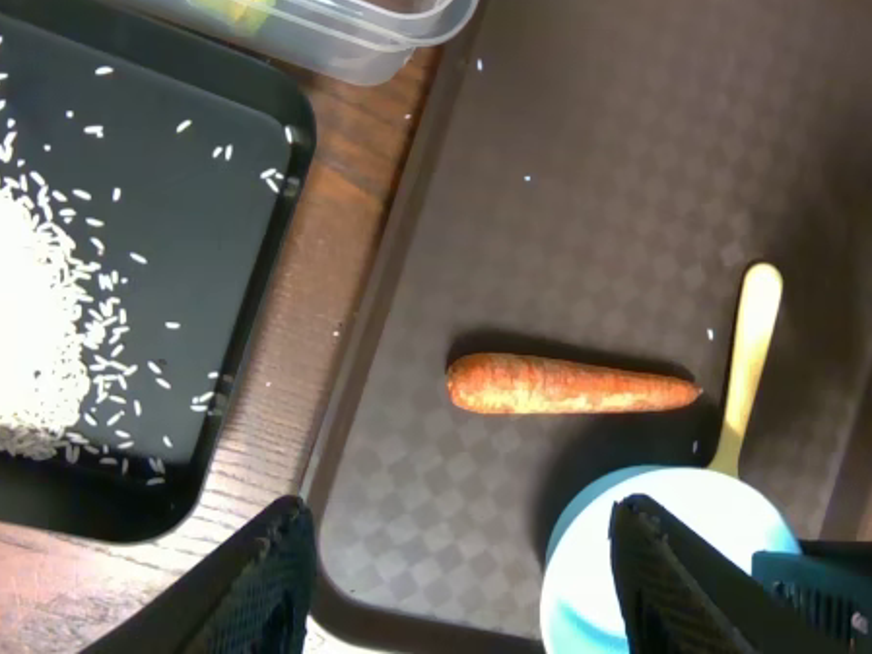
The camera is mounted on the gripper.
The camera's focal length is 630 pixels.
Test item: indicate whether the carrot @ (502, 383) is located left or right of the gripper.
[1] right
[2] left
1
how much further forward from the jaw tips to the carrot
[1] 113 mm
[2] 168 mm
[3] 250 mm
2
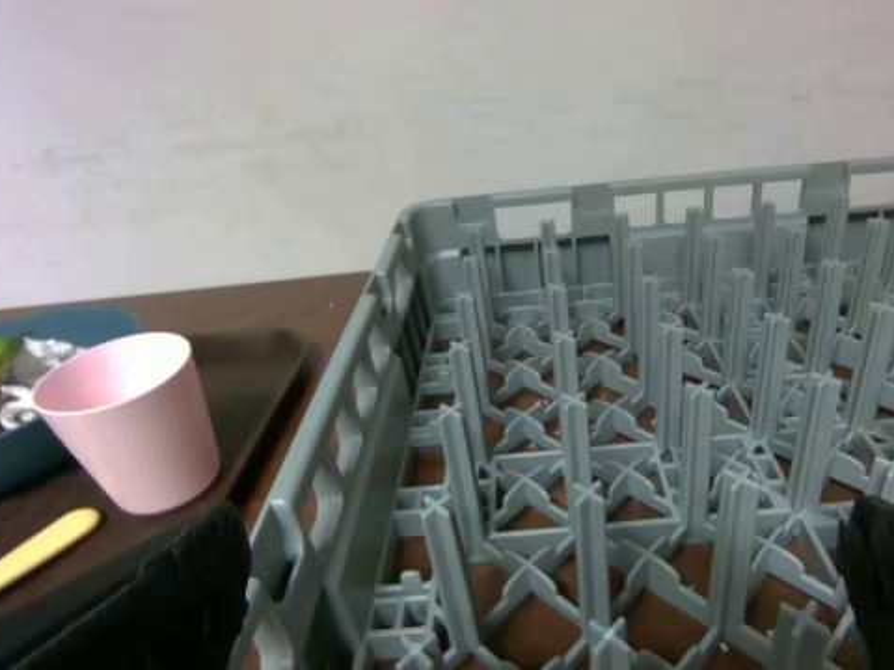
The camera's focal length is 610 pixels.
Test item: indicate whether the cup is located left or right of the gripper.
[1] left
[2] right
1
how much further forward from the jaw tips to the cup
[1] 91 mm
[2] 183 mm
2
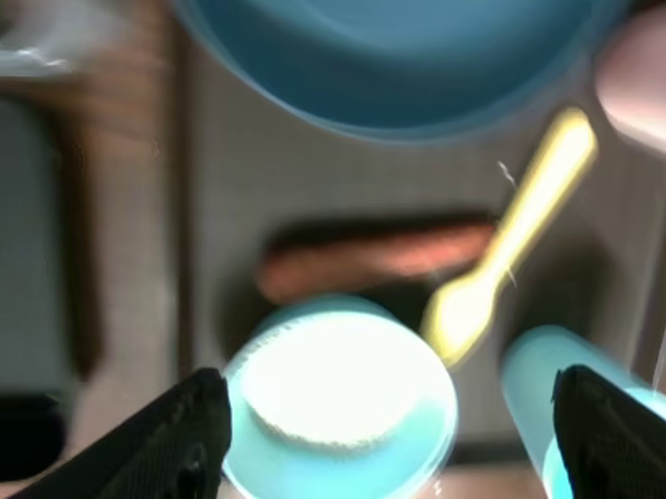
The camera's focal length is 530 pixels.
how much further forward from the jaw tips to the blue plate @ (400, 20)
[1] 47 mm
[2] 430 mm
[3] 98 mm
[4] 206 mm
4
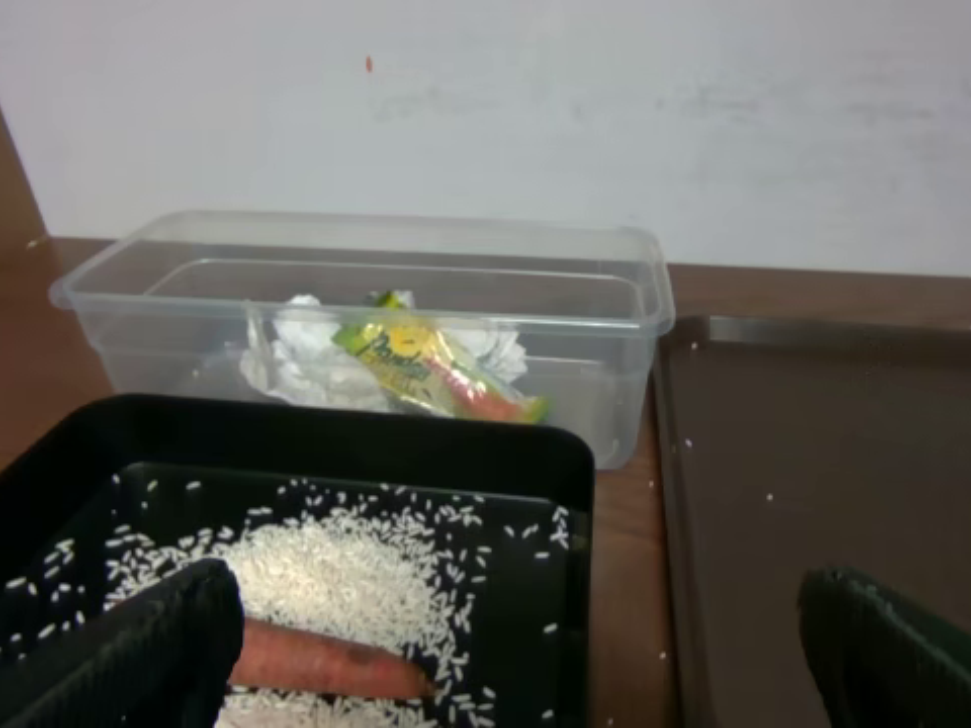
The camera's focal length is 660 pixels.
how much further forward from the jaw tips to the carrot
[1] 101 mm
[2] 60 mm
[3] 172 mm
1
